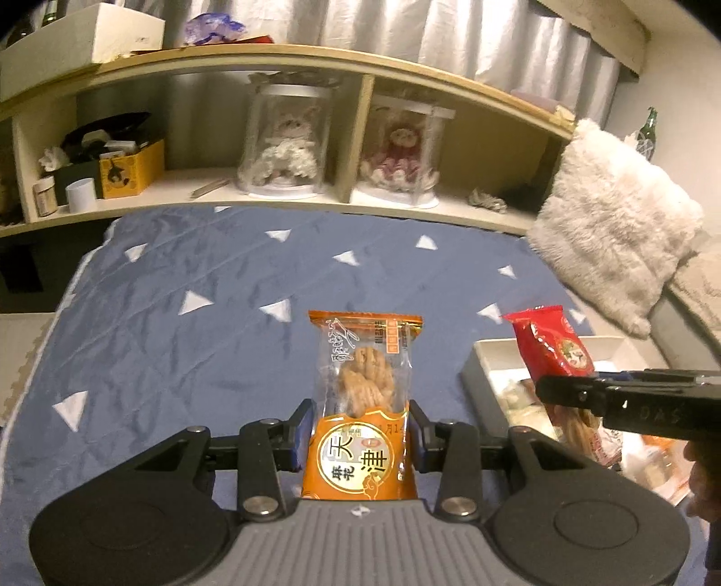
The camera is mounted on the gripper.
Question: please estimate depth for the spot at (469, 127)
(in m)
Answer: 0.74 meters

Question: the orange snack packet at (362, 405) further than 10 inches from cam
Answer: Nope

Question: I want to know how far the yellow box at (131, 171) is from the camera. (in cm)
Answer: 49 centimeters

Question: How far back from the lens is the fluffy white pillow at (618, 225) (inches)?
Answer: 19 inches

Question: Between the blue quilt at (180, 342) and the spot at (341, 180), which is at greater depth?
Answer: The spot at (341, 180)

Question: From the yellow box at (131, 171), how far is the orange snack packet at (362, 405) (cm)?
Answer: 67 centimeters

